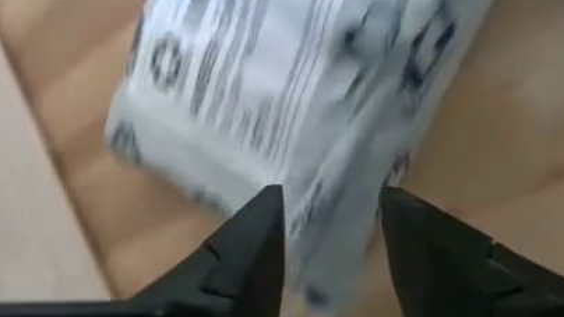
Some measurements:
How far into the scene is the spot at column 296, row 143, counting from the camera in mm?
124
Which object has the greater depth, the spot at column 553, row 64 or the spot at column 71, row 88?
spot at column 71, row 88
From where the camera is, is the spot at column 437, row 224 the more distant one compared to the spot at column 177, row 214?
No.
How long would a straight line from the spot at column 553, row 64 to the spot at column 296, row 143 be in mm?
87
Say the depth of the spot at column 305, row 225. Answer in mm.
125
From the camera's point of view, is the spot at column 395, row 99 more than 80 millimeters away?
Yes.
